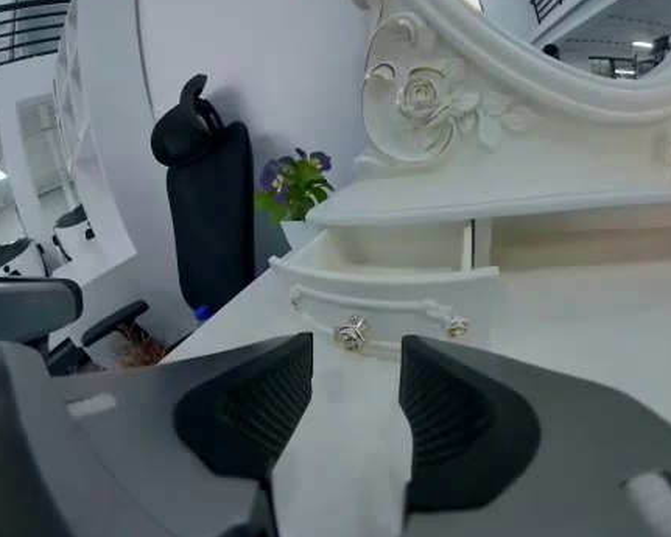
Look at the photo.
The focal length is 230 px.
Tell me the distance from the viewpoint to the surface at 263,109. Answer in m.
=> 0.424
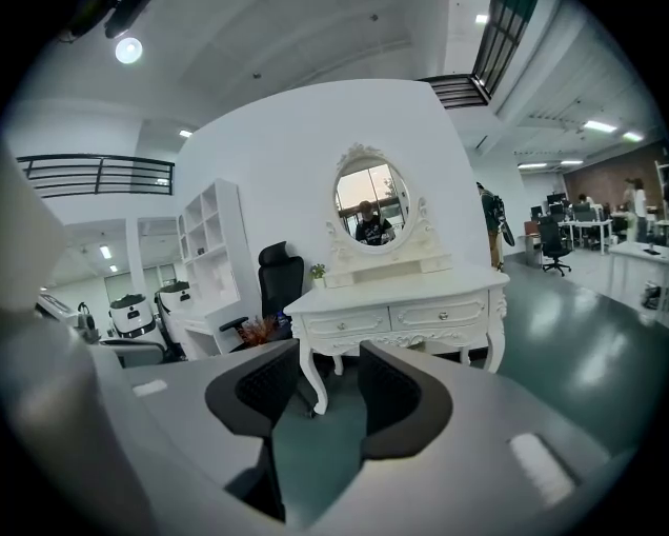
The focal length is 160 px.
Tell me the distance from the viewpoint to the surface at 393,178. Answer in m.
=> 0.865
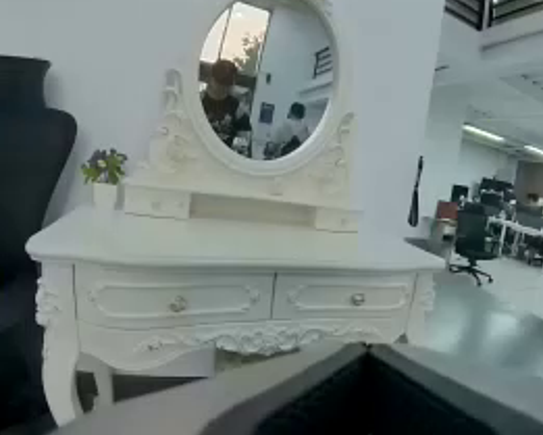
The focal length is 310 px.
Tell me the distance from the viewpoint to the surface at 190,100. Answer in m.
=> 0.909
